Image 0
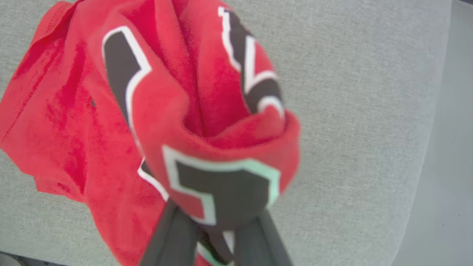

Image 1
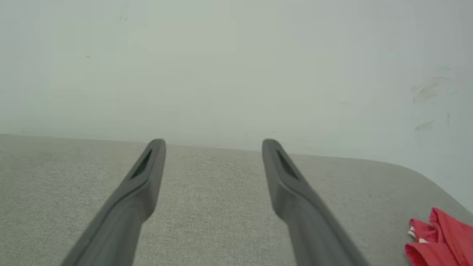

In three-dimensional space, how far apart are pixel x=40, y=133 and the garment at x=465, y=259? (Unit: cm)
about 94.0 cm
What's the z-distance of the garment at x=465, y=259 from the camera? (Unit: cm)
about 25.0 cm
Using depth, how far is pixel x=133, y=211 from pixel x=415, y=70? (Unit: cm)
about 71.3 cm
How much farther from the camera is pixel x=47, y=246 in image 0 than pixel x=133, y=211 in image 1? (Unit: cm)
14.0 cm
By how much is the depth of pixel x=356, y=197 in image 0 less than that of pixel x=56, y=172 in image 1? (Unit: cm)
10.7 cm
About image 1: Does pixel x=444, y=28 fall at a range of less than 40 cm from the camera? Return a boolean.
false
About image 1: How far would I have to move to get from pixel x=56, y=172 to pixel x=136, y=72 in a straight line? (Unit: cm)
about 33.2 cm
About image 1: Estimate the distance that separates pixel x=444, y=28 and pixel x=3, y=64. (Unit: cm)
about 112.0 cm
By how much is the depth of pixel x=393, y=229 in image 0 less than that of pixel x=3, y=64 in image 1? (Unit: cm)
33.8 cm
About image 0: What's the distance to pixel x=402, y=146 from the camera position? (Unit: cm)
about 26.3 cm
